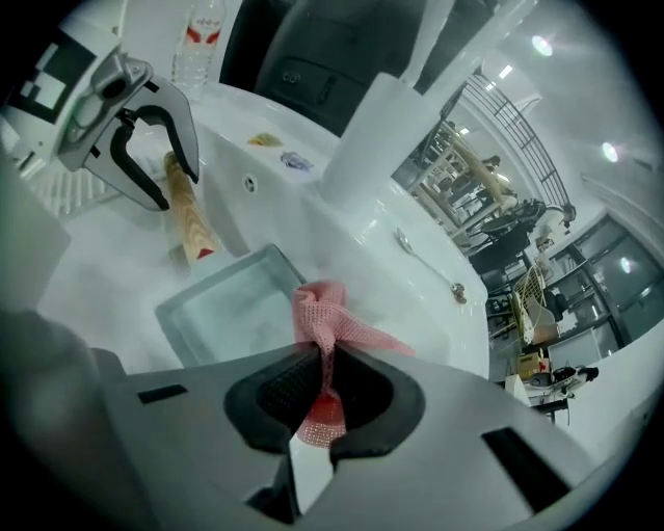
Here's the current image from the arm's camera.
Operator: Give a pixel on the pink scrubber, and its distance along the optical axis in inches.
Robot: [330, 322], 4.3 in
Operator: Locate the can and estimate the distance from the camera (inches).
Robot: No can in view, so I can't say.
